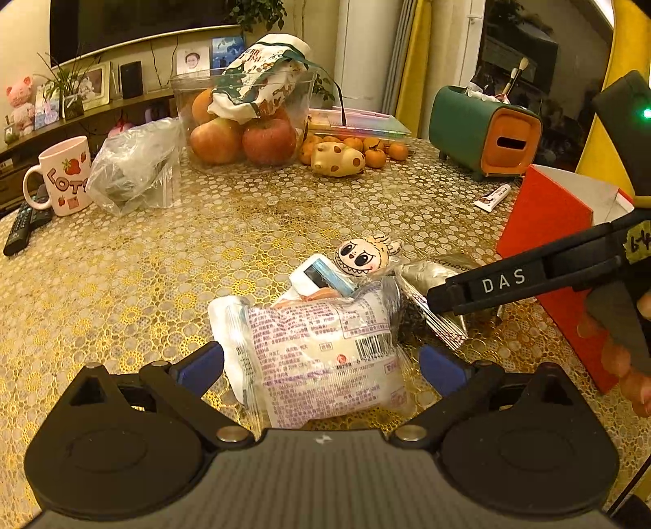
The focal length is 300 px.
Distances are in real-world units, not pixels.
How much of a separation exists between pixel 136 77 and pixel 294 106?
1508 mm

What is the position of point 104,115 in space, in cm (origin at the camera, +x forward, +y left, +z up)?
(121.5, 121.9, 87.3)

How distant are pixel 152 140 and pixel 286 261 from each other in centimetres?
26.5

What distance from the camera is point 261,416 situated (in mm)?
150

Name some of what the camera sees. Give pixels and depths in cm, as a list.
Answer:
- white snack bag [322,354]: 14.9 cm

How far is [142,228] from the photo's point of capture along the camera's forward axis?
0.994 feet

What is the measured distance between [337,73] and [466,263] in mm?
1692

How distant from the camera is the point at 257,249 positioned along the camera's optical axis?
0.287m

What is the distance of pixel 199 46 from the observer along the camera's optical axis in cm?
130.6

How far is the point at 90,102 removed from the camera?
1155 millimetres

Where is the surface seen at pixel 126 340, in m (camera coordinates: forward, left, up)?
(0.193, 0.148, -0.053)

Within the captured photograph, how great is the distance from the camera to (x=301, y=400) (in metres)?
0.138

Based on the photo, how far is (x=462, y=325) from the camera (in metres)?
0.189

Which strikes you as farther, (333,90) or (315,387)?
(333,90)

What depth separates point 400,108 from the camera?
1404 mm

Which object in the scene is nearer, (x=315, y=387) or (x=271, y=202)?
(x=315, y=387)

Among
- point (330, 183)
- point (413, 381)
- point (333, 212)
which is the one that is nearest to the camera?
point (413, 381)

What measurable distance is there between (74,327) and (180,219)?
0.568 feet
